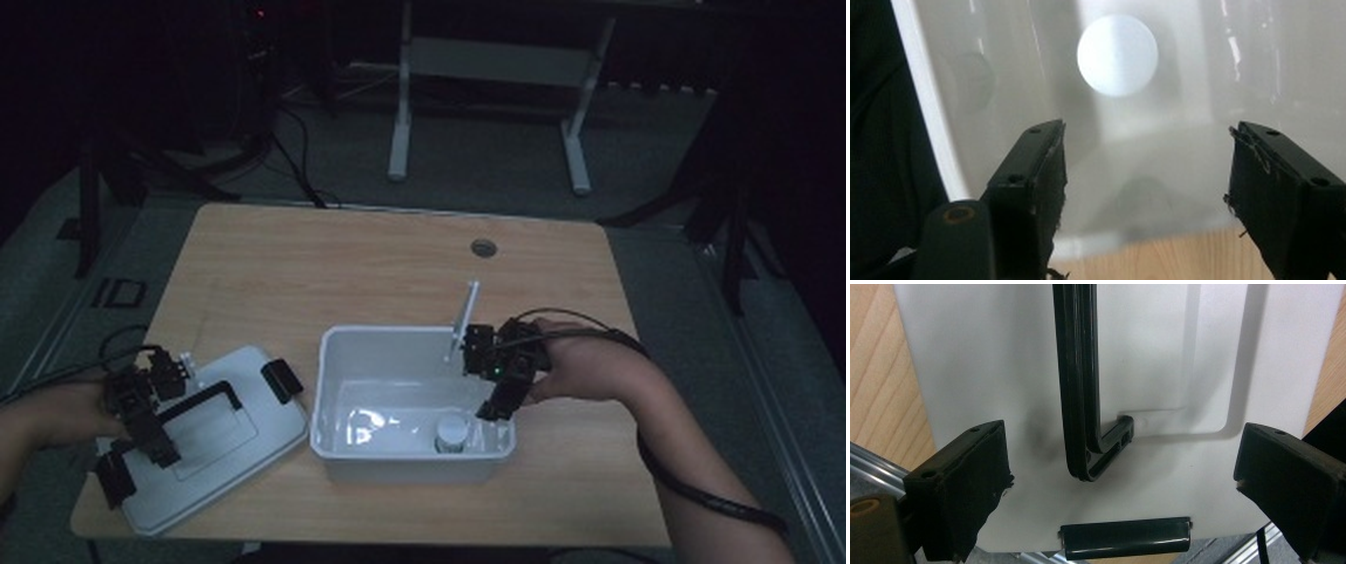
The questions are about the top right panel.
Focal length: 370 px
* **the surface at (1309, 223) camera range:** 7 cm
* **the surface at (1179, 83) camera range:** 24 cm
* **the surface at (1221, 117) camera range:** 24 cm
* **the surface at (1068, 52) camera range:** 24 cm
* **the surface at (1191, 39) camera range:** 23 cm
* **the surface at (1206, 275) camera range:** 27 cm
